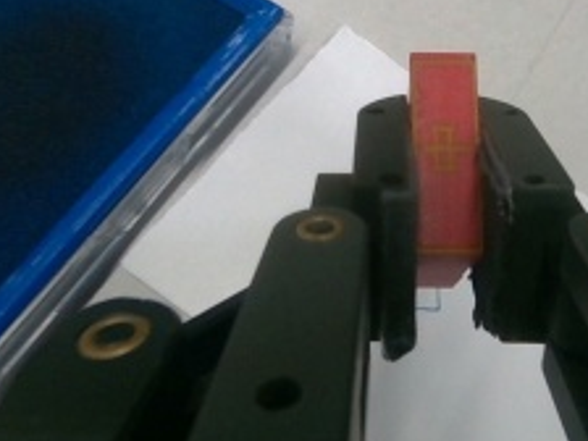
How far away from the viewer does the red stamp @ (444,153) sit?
9.9 centimetres
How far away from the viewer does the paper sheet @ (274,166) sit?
17.5 centimetres
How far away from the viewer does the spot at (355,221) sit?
8.1 centimetres
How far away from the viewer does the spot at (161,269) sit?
16.5 centimetres
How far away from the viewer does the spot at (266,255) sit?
7.6 centimetres
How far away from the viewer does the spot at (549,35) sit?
19.5 centimetres
